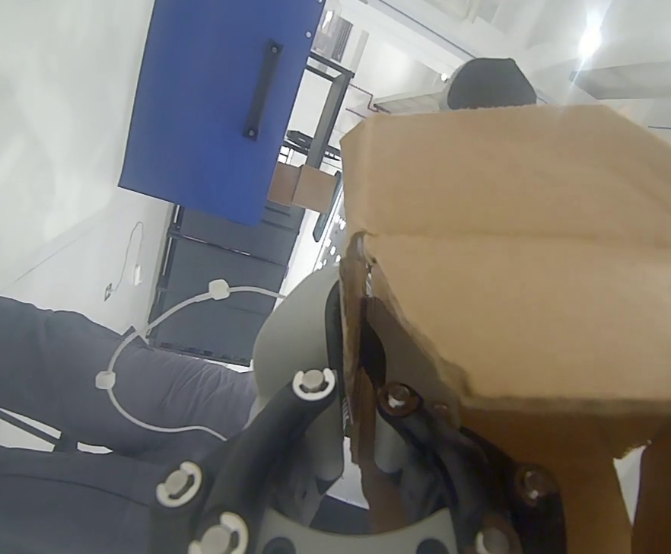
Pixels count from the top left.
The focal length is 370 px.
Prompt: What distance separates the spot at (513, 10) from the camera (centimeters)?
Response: 517.5 centimeters

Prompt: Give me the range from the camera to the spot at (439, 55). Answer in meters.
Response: 5.165 meters

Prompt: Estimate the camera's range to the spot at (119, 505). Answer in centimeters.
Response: 52.9 centimeters

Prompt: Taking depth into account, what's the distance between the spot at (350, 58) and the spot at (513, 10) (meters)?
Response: 2.606 meters

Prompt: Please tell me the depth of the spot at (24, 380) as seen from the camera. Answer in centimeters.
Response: 64.1 centimeters

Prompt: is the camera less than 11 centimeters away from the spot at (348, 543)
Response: yes

